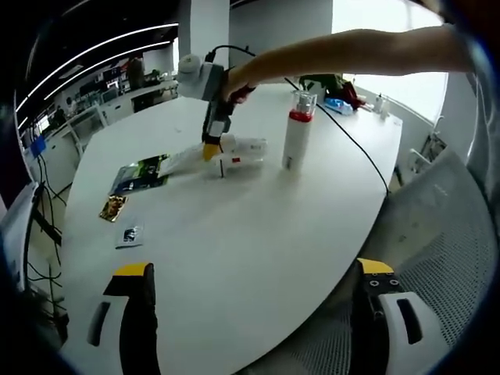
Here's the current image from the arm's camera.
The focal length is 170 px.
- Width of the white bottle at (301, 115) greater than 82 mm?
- nope
